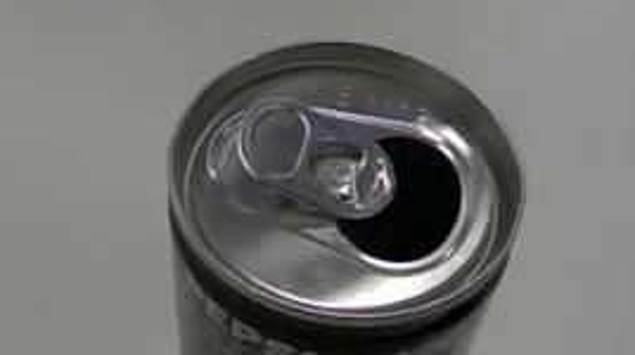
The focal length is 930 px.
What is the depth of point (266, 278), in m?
0.13
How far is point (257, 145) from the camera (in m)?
0.14
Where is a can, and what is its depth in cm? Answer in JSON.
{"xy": [335, 252], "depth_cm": 13.0}
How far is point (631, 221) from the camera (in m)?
0.25
